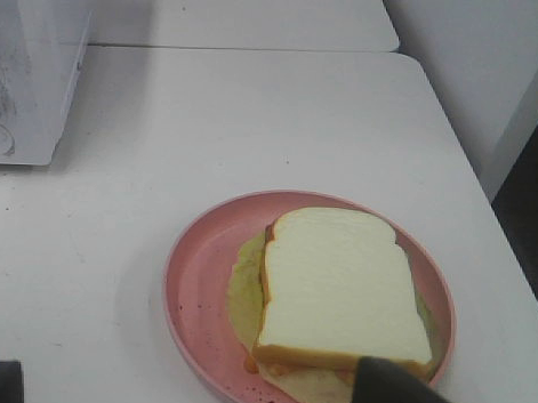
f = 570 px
Is the gripper's right side, from the camera's view, the side facing the sandwich seen at (343, 291)?
yes
With the camera's leftward direction counted as positive, is the sideways correction the gripper needs to line up with the sandwich seen at (343, 291) positive or negative?
negative
